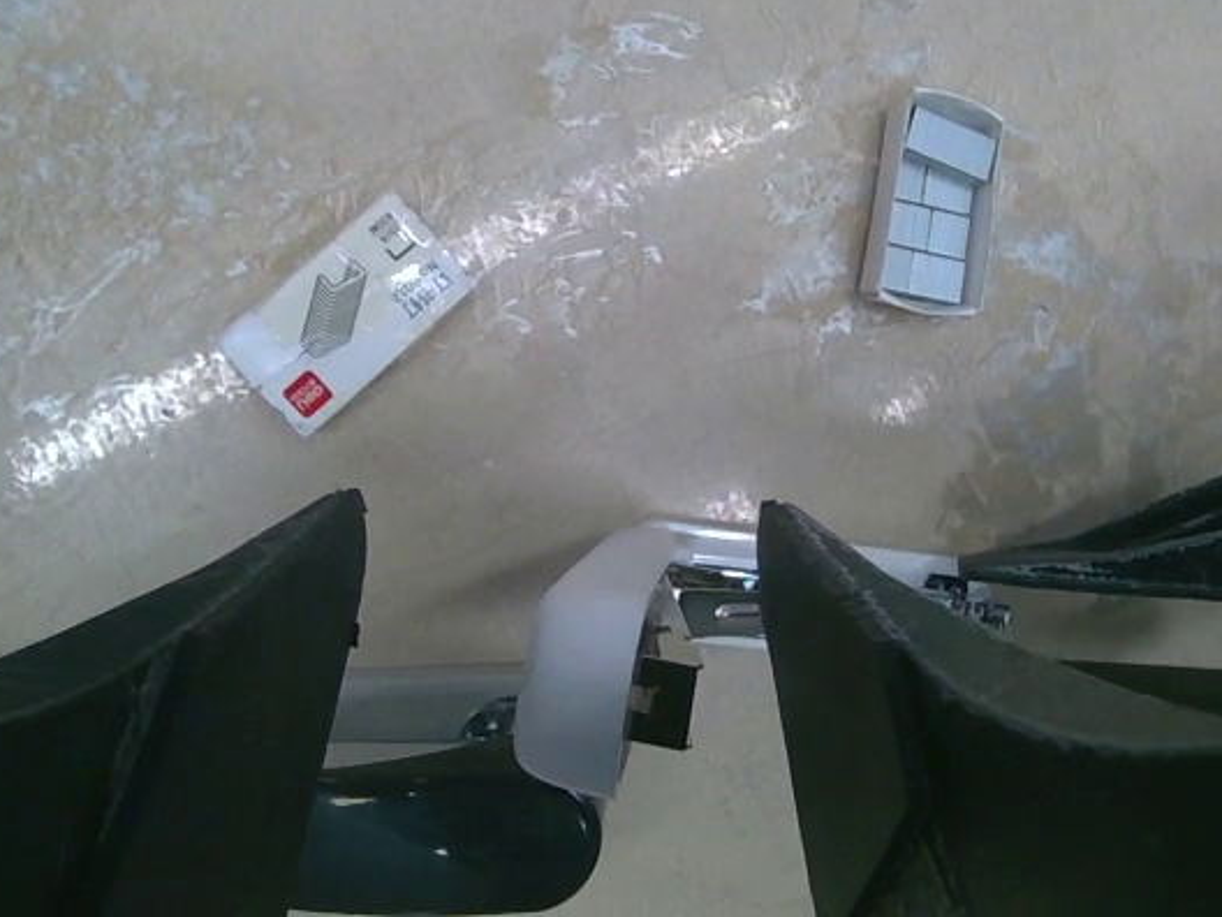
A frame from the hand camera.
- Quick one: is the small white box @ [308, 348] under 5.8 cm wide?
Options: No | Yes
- Yes
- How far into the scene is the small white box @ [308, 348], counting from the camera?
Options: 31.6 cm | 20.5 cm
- 20.5 cm
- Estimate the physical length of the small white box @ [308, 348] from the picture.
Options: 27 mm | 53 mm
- 53 mm
